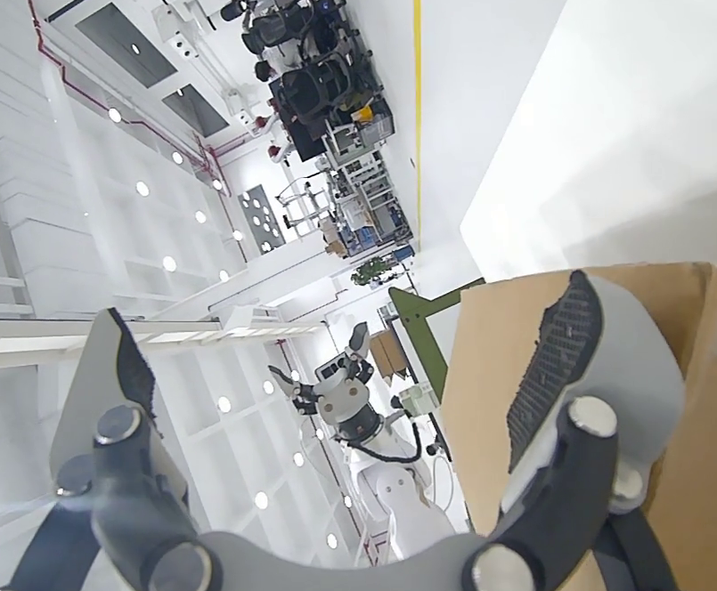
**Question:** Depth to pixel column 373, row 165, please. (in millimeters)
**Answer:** 5102mm

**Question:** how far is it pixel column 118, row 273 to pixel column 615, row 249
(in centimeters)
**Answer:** 578.6cm

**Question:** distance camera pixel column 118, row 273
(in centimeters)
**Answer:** 513.7cm

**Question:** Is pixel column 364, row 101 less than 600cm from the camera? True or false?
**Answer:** True

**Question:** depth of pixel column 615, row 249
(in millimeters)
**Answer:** 267mm

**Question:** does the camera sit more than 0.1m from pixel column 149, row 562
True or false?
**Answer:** False

